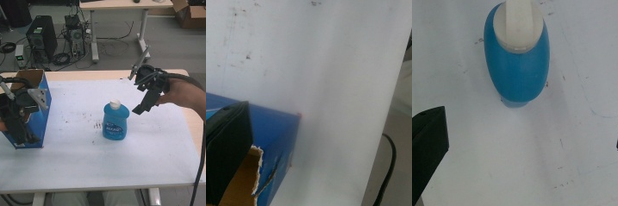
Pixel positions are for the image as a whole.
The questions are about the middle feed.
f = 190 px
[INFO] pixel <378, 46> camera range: 0.30 metres.
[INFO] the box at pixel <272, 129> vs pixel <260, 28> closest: The box at pixel <272, 129>.
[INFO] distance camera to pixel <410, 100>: 0.41 metres.
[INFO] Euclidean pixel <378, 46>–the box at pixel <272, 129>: 0.21 metres.
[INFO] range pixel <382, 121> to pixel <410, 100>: 0.15 metres.
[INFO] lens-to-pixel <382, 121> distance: 0.31 metres.
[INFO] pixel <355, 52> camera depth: 0.30 metres.
